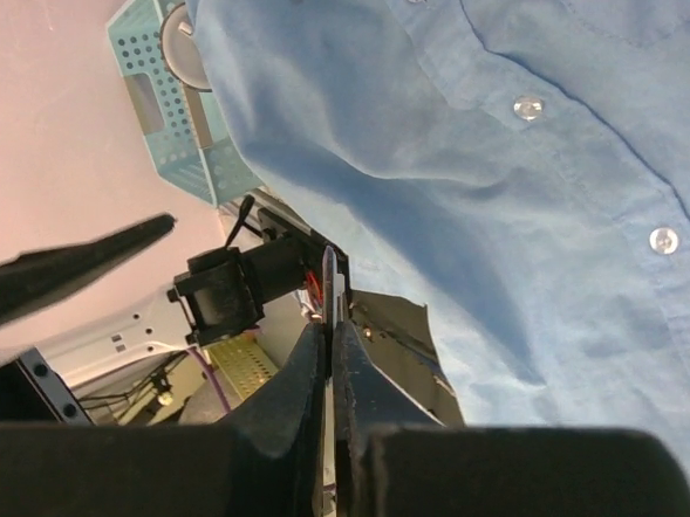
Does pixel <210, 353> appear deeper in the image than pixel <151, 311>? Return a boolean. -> True
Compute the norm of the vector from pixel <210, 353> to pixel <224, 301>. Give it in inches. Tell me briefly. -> I'd say 18.6 in.
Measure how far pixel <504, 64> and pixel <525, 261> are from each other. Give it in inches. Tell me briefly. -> Roughly 4.6 in.
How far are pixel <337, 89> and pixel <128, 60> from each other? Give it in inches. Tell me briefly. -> approx 21.6 in
